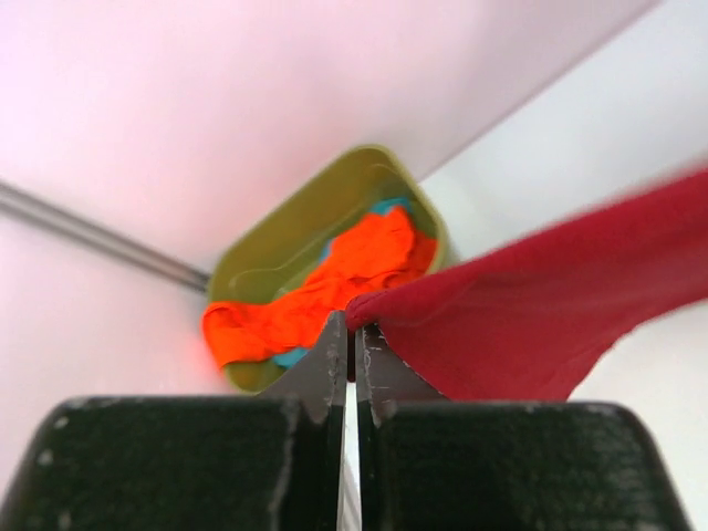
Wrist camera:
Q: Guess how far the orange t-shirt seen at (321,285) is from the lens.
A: 0.724 m
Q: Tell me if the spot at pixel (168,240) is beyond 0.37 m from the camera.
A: Yep
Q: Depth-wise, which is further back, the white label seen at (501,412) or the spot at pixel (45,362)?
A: This photo doesn't show any white label.
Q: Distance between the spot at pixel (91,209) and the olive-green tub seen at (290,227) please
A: 0.291 m
